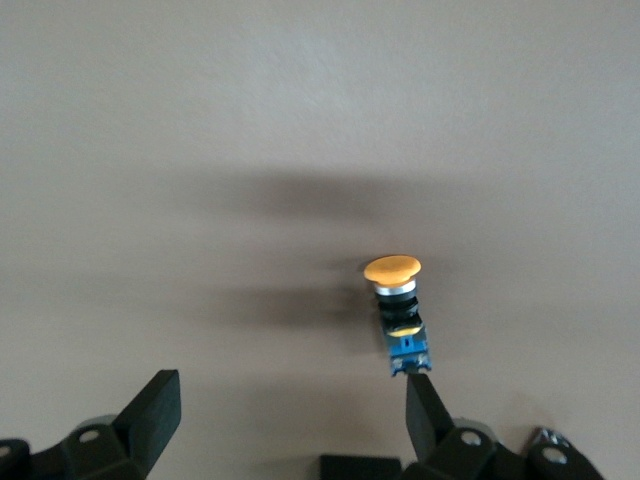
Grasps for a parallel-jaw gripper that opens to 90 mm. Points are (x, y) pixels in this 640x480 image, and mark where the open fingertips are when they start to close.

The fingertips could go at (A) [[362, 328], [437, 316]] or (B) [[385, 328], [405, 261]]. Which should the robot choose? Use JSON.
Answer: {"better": "A", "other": "too_narrow"}

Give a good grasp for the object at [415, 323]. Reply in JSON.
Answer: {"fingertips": [[363, 317], [431, 301]]}

